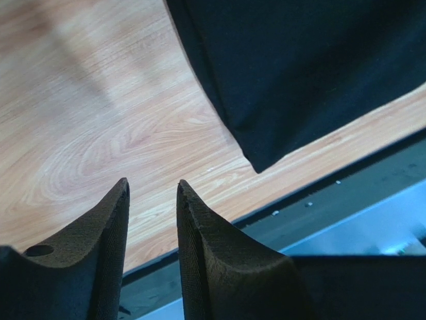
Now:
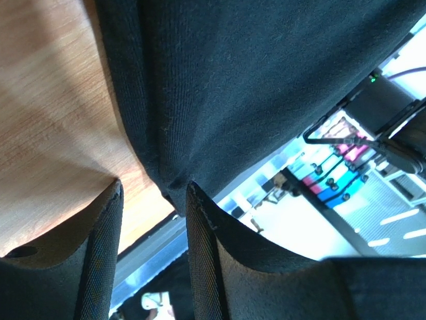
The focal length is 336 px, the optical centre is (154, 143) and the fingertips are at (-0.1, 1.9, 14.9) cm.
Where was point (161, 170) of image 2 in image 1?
[229, 123]
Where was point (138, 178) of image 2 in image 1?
[214, 128]
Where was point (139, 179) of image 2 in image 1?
[216, 130]
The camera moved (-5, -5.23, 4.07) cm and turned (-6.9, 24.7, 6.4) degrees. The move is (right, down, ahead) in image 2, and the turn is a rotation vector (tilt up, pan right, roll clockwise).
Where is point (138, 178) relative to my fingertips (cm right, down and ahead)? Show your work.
Match in image 1: (214, 128)
Lens distortion: small
With the camera's turn undone = (214, 128) rotated by (6.9, -24.7, -6.4) degrees = (62, 87)
Disparity in y = 87 - 178 = -91 px
Pixels from centre = 87 - 143 = -56 px
Depth = (focal length * move down - pixels from centre * move ahead) / disparity = (336 * (-5.23) - (-56) * 4.07) / (-91) = (-1757.28 - (-227.92)) / (-91) = -1529.36 / (-91) = 16.8 cm
Right of the camera = (x - centre x) * depth / focal length = (138 - 154) * 16.8 / 336 = -0.8 cm
Down from the camera = (y - centre y) * depth / focal length = (178 - 143) * 16.8 / 336 = 1.8 cm
From the fingertips = (right, down, depth) - fingertips = (-0.8, 1.8, 16.8) - (-0.1, 1.9, 14.9) = (-0.7, -0.1, 1.9) cm
Is that point where the fingertips would close? maybe
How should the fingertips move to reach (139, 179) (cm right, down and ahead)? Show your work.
Match in image 1: (216, 130)
Lens distortion: small
With the camera's turn undone = (216, 130) rotated by (6.9, -24.7, -6.4) degrees = (64, 89)
Disparity in y = 89 - 179 = -90 px
Pixels from centre = 89 - 143 = -54 px
Depth = (focal length * move down - pixels from centre * move ahead) / disparity = (336 * (-5.23) - (-54) * 4.07) / (-90) = (-1757.28 - (-219.78)) / (-90) = -1537.5 / (-90) = 17.1 cm
Right of the camera = (x - centre x) * depth / focal length = (139 - 154) * 17.1 / 336 = -0.8 cm
Down from the camera = (y - centre y) * depth / focal length = (179 - 143) * 17.1 / 336 = 1.8 cm
From the fingertips = (right, down, depth) - fingertips = (-0.8, 1.8, 17.1) - (-0.1, 1.9, 14.9) = (-0.7, -0.1, 2.2) cm
Is that point where the fingertips would close? maybe
